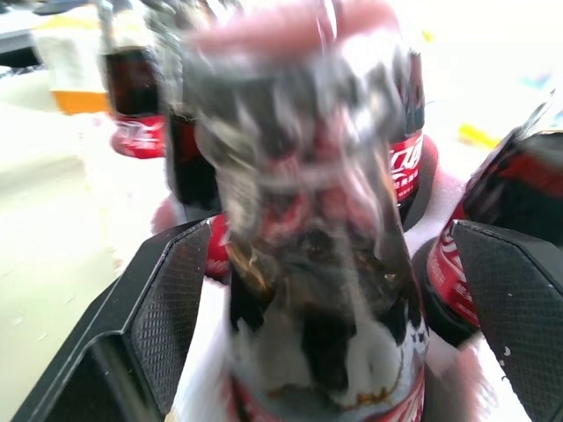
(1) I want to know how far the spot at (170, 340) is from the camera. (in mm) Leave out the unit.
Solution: 68
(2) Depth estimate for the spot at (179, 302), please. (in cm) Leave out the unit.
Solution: 7.2
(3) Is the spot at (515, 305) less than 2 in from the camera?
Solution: No
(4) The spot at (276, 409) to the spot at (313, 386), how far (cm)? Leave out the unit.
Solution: 1.2
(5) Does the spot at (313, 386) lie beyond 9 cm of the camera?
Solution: No
